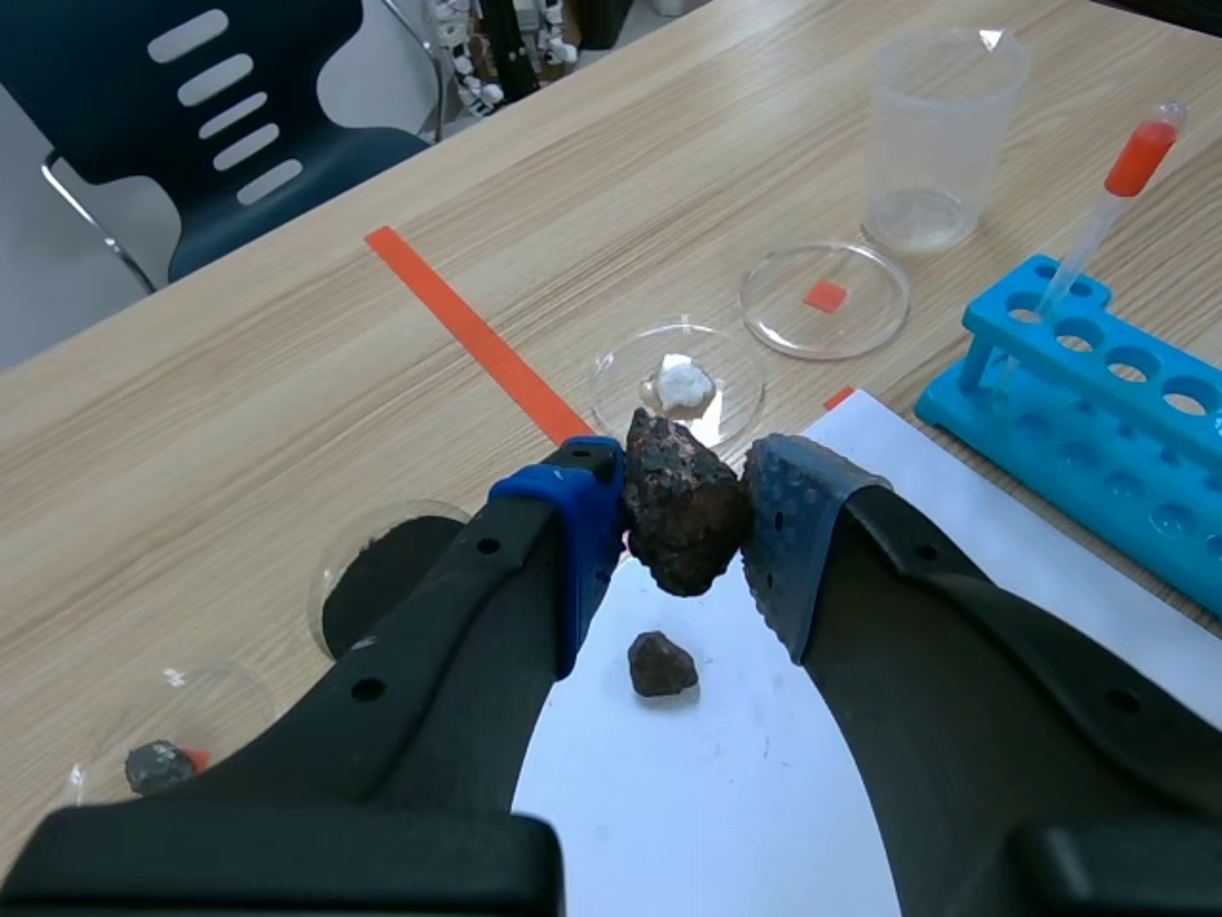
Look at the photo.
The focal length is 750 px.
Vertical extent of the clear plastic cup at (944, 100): 8.9 centimetres.
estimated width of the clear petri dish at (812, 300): 9.2 centimetres.
